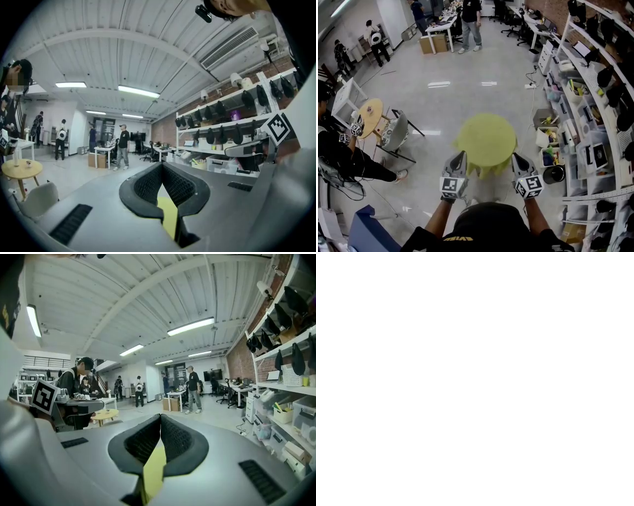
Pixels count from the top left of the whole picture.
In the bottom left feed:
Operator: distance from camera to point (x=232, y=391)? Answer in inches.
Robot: Estimated at 97.1 in.
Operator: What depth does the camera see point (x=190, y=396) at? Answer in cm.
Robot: 280.9 cm from the camera.
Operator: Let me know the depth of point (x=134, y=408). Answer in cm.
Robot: Looks like 404.9 cm.
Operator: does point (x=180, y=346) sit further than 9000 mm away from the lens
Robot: no
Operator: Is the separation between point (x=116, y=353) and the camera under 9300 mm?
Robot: yes
